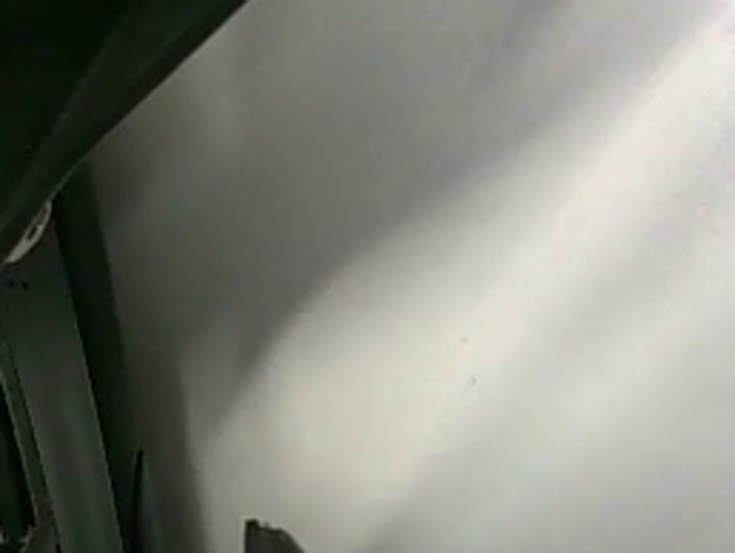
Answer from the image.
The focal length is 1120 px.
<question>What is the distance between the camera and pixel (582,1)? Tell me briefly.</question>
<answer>The camera sees pixel (582,1) at a depth of 18.1 cm.</answer>
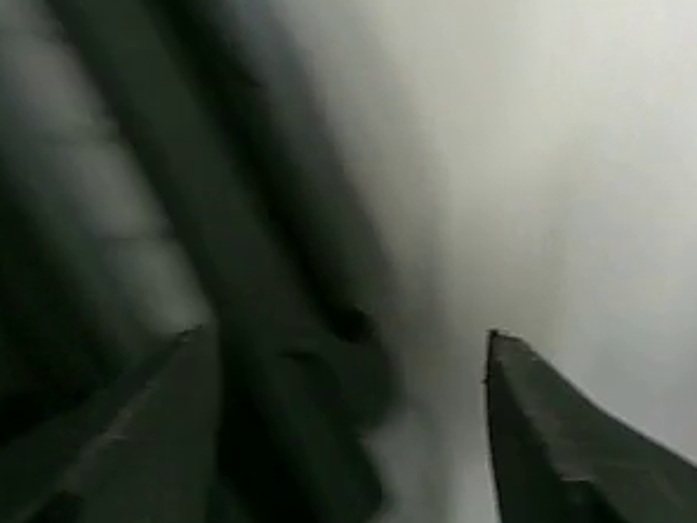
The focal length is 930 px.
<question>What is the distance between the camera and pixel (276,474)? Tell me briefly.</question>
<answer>The camera sees pixel (276,474) at a depth of 17.8 cm.</answer>
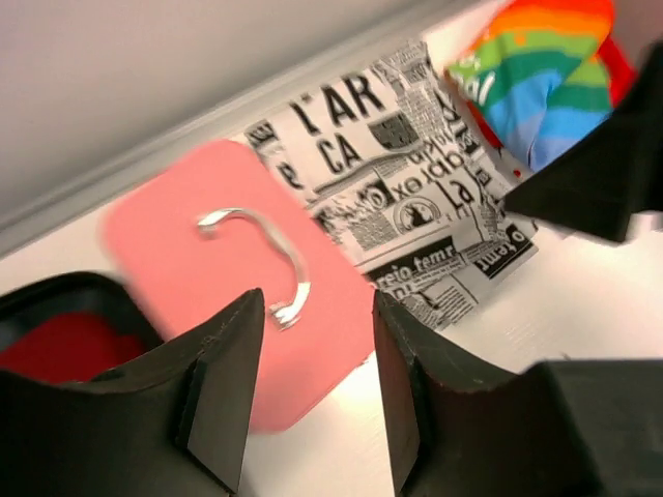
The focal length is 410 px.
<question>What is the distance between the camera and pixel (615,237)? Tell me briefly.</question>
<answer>The camera sees pixel (615,237) at a depth of 21.9 cm.</answer>
